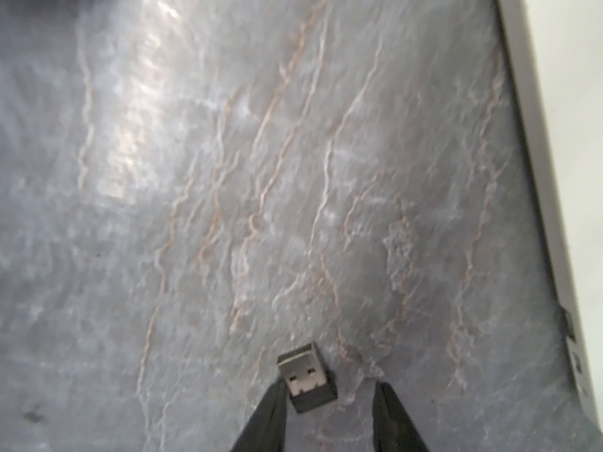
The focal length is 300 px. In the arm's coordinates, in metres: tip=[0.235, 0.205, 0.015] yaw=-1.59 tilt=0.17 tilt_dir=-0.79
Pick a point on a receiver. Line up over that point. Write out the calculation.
Receiver: pixel (306, 378)
Spot straight below the gripper: (327, 396)
Gap right in the picture ≈ -0.007 m
Gap up in the picture ≈ 0.008 m
Picture right, in the arm's axes = (cos(yaw), sin(yaw)) = (cos(-1.59), sin(-1.59)) = (-0.019, -1.000)
Picture up, in the arm's axes = (-sin(yaw), cos(yaw)) = (1.000, -0.019)
Move = gap right · picture right + gap up · picture up = -0.007 · (-0.019, -1.000) + 0.008 · (1.000, -0.019) = (0.008, 0.007) m
Goal = tip + move = (0.235, 0.205) + (0.008, 0.007) = (0.243, 0.212) m
Distance to move = √(0.008² + 0.007²) = 0.011 m
Lined up before moving (within 0.02 m)? 0.011 < 0.02, so yes
